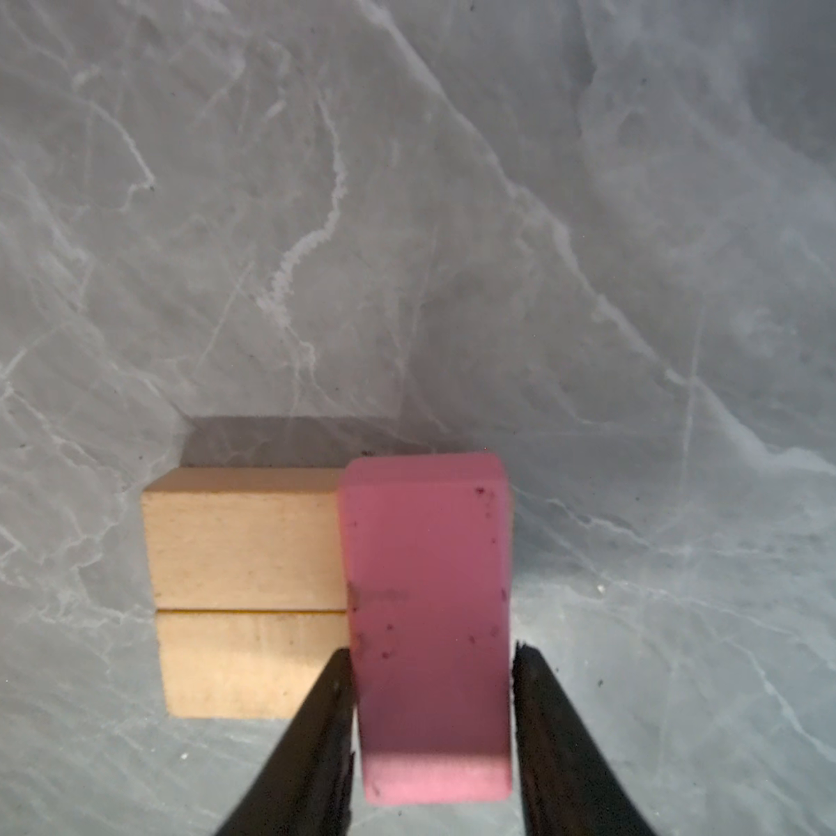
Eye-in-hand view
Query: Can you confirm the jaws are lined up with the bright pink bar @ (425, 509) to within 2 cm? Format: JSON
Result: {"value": false}
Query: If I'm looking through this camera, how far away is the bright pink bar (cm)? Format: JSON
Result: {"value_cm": 7.9}
